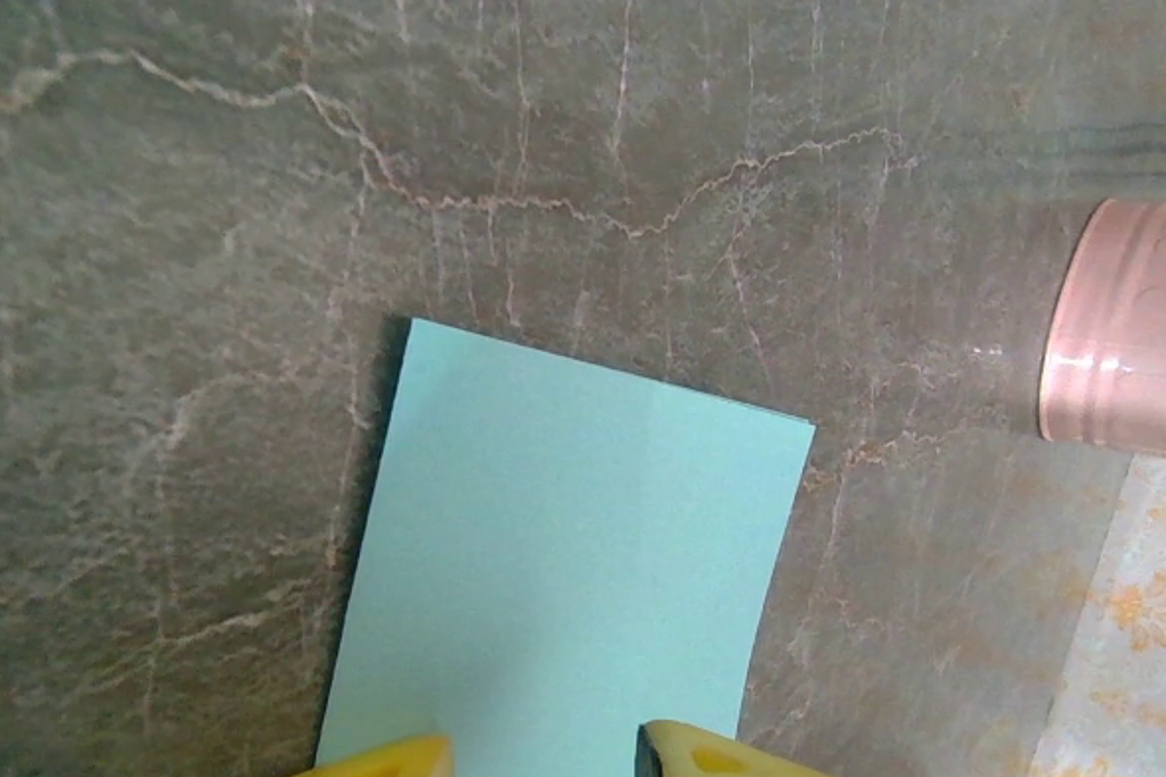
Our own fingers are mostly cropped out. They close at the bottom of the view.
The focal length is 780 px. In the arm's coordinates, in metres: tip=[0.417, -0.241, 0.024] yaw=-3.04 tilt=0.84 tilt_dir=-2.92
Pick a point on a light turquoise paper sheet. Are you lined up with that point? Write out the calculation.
Light turquoise paper sheet: pixel (574, 528)
Where the gripper would land, going straight down: (483, 727)
Error right in the image ≈ 0.018 m
Error up in the image ≈ 0.022 m
Image right, in the arm's axes = (cos(yaw), sin(yaw)) = (cos(-3.04), sin(-3.04)) = (-0.995, -0.101)
Image up, in the arm's axes = (-sin(yaw), cos(yaw)) = (0.101, -0.995)
Move = error right × image right + error up × image up = 0.018 × (-0.995, -0.101) + 0.022 × (0.101, -0.995) = (-0.016, -0.024) m
New position = tip + move = (0.417, -0.241) + (-0.016, -0.024) = (0.401, -0.265) m
Distance to move = √((-0.016)² + (-0.024)²) = 0.029 m
Lined up (within 0.02 m)? 0.029 ≥ 0.02, so no
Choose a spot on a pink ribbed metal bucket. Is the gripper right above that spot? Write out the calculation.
Pink ribbed metal bucket: pixel (1105, 394)
Where the gripper would land, going straight down: (483, 727)
Error right in the image ≈ 0.271 m
Error up in the image ≈ -0.007 m, after correcting for the viewing angle (in raw pixels, the point is above the landing spot)
Image right, in the arm's axes = (cos(yaw), sin(yaw)) = (cos(-3.04), sin(-3.04)) = (-0.995, -0.101)
Image up, in the arm's axes = (-sin(yaw), cos(yaw)) = (0.101, -0.995)
Move = error right × image right + error up × image up = 0.271 × (-0.995, -0.101) + (-0.007) × (0.101, -0.995) = (-0.270, -0.020) m
New position = tip + move = (0.417, -0.241) + (-0.270, -0.020) = (0.147, -0.261) m
Distance to move = √((-0.270)² + (-0.020)²) = 0.271 m
Lined up (within 0.02 m)? 0.271 ≥ 0.02, so no
